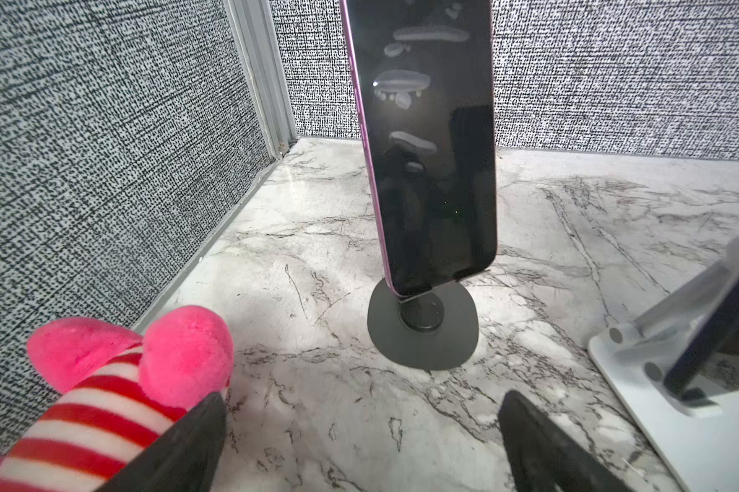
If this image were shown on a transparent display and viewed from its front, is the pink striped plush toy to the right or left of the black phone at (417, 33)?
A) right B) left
B
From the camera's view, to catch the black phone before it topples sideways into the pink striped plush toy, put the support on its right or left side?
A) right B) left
B
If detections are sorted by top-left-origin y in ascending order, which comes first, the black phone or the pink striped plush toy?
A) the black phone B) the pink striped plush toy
A
